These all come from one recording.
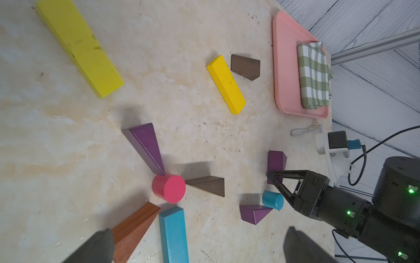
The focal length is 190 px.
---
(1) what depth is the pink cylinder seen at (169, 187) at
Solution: It's 0.216 m away.
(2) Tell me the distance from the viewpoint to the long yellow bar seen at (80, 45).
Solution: Roughly 0.171 m from the viewpoint.
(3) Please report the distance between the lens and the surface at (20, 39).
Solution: It's about 0.151 m away.
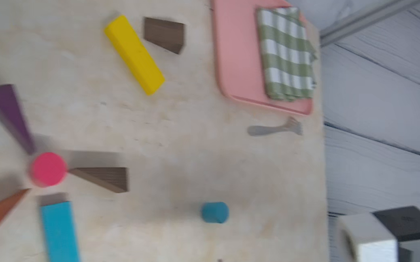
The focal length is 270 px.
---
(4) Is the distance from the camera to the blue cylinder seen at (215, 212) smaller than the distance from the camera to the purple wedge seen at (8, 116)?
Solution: no
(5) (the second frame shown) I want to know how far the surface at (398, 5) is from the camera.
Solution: Roughly 0.725 m from the viewpoint.
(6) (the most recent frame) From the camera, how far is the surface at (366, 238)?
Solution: Looks like 0.171 m.
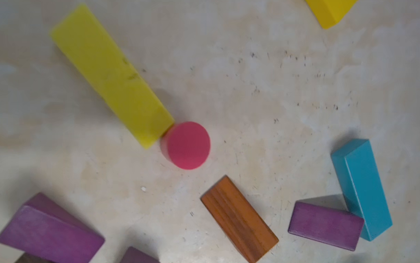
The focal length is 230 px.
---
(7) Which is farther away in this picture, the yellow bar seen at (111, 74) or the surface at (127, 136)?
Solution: That would be the surface at (127, 136).
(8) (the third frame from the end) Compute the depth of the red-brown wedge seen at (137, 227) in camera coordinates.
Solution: Roughly 0.190 m.
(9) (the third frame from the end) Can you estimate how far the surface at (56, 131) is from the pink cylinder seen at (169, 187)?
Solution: About 0.125 m, straight-line.
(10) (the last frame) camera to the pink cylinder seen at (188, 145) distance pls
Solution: It's about 0.151 m away.
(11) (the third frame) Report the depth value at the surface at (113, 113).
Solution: 0.161 m from the camera.
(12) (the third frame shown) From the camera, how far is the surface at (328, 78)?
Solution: 0.230 m from the camera.
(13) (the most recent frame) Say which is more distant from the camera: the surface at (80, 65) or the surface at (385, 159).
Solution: The surface at (385, 159), it's more distant.
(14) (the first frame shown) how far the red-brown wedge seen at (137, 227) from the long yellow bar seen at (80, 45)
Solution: They're about 0.176 m apart.
